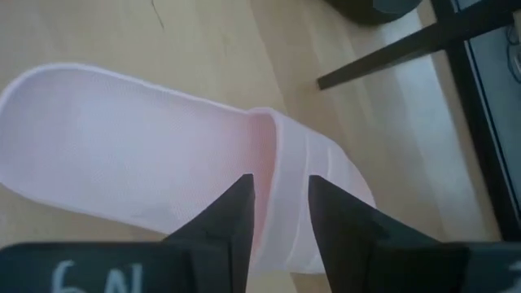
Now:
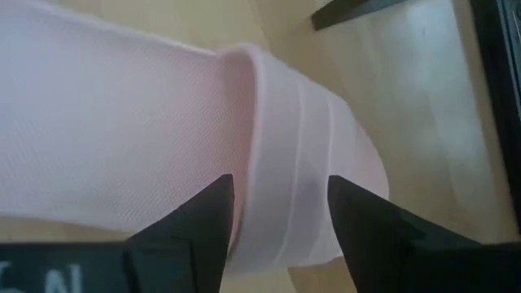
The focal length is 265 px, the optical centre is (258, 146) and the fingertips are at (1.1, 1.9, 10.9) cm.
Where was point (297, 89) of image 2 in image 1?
[305, 140]
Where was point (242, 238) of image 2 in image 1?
[262, 242]
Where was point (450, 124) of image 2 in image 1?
[437, 165]
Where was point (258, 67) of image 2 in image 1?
[279, 128]
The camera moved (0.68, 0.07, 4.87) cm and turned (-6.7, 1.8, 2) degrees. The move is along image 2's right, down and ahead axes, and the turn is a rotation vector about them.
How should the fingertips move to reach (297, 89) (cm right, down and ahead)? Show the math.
In image 1: (305, 140)
Lens distortion: small, but the point shifts too little to triangulate reliably
Estimated depth ≈ 12.3 cm
Right of the camera = (x − centre x) × depth ÷ focal length = (297 − 258) × 12.3 ÷ 265 = 1.8 cm
Down from the camera = (y − centre y) × depth ÷ focal length = (89 − 146) × 12.3 ÷ 265 = -2.6 cm
Offset = (right, down, depth) − fingertips = (1.8, -2.6, 12.3) − (1.1, 1.9, 10.9) = (0.7, -4.5, 1.4) cm
Between the fingers? no
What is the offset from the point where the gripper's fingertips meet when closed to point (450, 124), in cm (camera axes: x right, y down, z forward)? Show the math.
In image 1: (437, 165)
Lens distortion: small
Without the rotation = (437, 165) rotated by (6.7, -1.8, -2) degrees = (425, 128)
Shift in x = 425 − 450 = -25 px
Pixels from centre = 425 − 258 = 167 px
Depth = (focal length × move right − pixels from centre × move ahead) ÷ shift = (265 × 0.68 − 167 × 4.87) ÷ (-25) = (180.2 − 813.29) ÷ (-25) = -633.09 ÷ (-25) = 25.3 cm
Right of the camera ≈ 18.6 cm
Down from the camera ≈ -2.0 cm
Offset = (right, down, depth) − fingertips = (18.6, -2.0, 25.3) − (1.1, 1.9, 10.9) = (17.5, -3.9, 14.4) cm
Between the fingers? no
